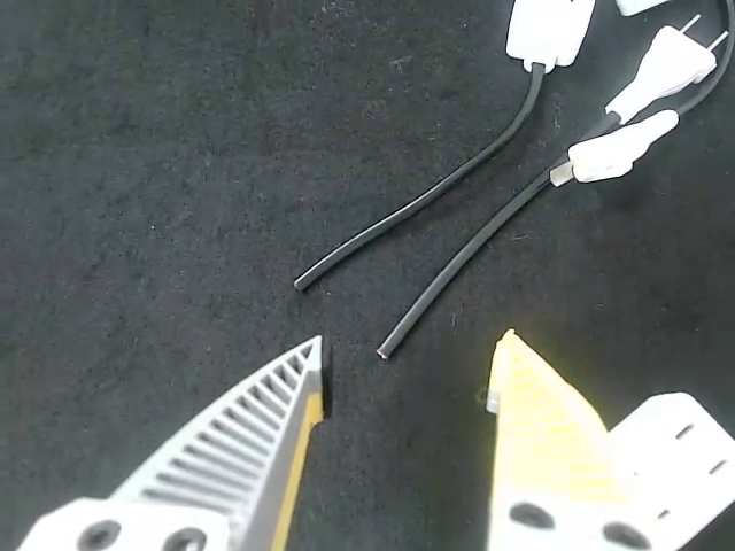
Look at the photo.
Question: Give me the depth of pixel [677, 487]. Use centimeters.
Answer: ~14.2 centimeters

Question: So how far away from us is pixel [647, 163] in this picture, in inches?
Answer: ~7.7 inches

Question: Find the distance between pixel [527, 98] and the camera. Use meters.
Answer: ~0.207 meters

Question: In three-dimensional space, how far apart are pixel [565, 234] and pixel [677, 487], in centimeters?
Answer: ~8.6 centimeters

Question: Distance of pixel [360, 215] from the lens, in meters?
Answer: ~0.198 meters

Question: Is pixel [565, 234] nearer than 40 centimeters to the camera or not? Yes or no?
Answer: Yes

